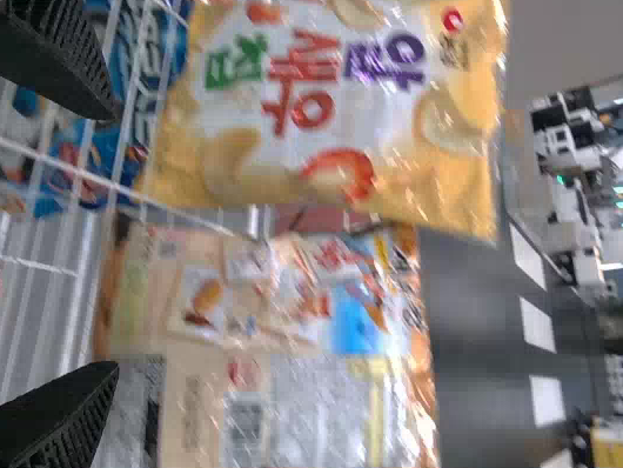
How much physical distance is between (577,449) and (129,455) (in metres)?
7.07

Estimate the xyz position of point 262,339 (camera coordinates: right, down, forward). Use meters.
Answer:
(-0.025, 0.055, 0.240)

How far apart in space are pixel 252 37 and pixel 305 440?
0.25 metres

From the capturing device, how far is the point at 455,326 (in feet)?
11.25

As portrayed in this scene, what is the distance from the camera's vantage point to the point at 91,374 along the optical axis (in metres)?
0.14

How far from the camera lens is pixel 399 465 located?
23.6cm

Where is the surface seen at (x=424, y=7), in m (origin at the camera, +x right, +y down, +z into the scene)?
(0.074, -0.148, 0.302)

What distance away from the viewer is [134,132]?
384mm

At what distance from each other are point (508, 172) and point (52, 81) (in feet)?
19.38

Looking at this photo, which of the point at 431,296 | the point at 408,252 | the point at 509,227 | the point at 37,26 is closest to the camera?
the point at 37,26

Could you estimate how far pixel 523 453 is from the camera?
4.14 metres

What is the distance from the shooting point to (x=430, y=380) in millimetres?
272

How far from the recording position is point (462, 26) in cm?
29.9

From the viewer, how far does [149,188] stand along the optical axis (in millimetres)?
324

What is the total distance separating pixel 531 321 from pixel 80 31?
567.9 centimetres

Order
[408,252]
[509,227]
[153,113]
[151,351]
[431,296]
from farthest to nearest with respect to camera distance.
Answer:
[509,227] > [431,296] > [153,113] > [408,252] > [151,351]

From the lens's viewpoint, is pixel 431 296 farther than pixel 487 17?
Yes

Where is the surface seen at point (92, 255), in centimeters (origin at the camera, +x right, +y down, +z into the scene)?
(-25.8, 2.6, 54.0)

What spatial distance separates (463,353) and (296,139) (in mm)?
3501

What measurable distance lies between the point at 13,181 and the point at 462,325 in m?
3.51

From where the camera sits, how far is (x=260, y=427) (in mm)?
228

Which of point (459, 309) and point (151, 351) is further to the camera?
point (459, 309)
